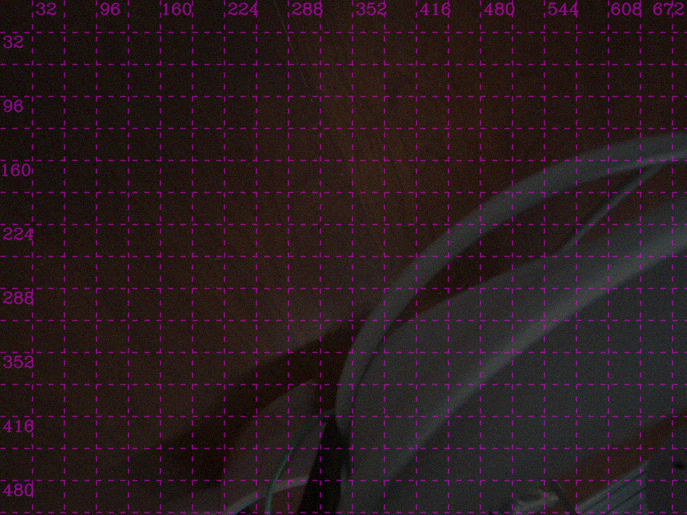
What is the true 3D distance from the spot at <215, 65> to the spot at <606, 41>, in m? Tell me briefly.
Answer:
Best guess: 0.218m.
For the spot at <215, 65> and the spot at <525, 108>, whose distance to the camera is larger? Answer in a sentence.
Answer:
The spot at <525, 108> is deeper.
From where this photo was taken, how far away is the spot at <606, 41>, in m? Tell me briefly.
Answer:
About 0.171m from the camera.
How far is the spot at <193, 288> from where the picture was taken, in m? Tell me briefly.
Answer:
Maybe 0.156m.
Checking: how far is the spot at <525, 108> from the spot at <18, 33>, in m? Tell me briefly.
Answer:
Just about 0.238m.
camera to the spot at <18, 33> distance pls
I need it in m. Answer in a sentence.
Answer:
Its depth is about 0.117m.
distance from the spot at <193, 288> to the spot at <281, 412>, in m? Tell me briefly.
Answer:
approx 0.094m
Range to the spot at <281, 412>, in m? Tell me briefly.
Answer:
Roughly 0.189m.
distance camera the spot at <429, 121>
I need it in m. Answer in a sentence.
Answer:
The camera is 0.160m from the spot at <429, 121>.
